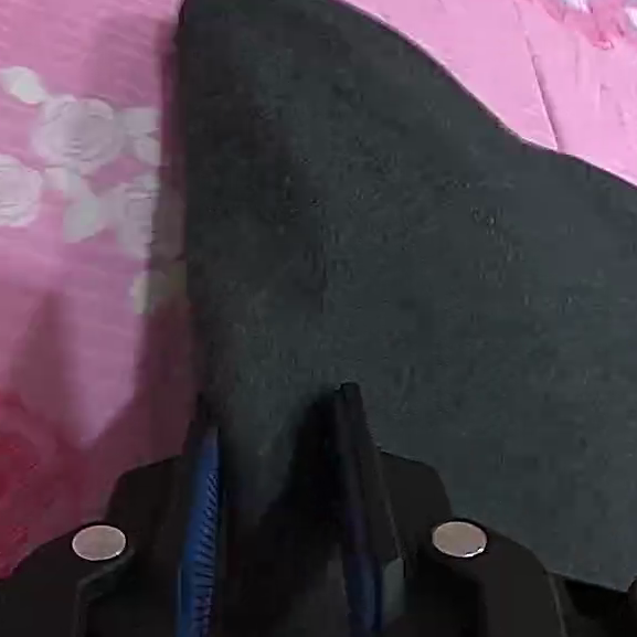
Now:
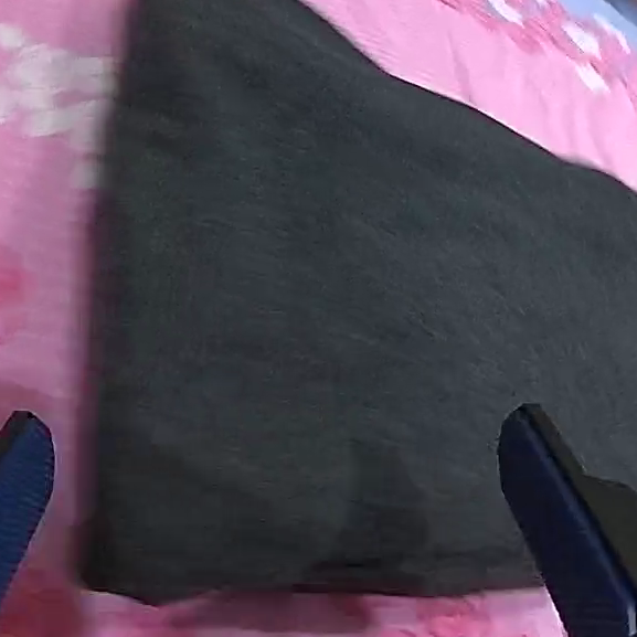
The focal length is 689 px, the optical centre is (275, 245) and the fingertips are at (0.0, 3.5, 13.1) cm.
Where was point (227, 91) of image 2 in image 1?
[311, 155]
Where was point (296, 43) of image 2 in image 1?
[384, 85]
